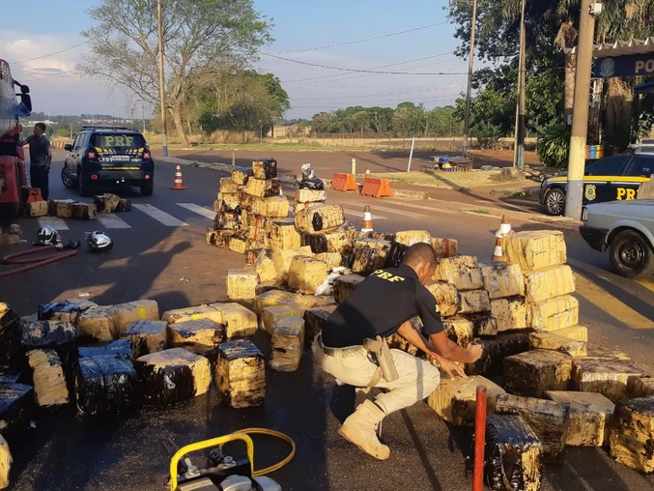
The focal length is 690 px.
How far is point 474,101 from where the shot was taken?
4067cm

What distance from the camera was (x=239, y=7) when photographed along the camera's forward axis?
218 ft

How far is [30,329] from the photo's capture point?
18.7ft

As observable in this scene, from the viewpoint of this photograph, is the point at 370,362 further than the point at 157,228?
No

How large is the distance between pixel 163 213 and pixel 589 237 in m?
9.86

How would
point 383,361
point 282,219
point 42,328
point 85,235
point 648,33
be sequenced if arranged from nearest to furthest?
point 383,361, point 42,328, point 282,219, point 85,235, point 648,33

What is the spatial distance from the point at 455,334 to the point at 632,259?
529 cm

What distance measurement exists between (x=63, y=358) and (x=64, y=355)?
0.06 metres

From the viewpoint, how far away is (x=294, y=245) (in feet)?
30.7

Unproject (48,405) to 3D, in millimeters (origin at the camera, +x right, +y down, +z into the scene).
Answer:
(-2043, 1174, 5064)

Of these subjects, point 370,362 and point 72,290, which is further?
point 72,290

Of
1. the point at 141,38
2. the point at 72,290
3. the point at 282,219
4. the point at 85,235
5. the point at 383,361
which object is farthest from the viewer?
the point at 141,38

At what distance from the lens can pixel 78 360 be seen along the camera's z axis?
5196 mm

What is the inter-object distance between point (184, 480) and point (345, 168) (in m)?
31.6

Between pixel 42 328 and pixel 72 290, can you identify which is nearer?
pixel 42 328

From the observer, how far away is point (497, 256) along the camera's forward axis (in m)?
7.85

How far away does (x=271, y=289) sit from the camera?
811cm

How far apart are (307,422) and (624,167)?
1332 centimetres

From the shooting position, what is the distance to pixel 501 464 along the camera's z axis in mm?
4079

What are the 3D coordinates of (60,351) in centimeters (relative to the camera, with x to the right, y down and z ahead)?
(-220, 87, 570)

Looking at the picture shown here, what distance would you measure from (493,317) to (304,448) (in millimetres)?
2485

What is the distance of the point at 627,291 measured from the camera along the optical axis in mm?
9319

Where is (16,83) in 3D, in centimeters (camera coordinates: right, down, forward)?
(-694, -362, 1543)
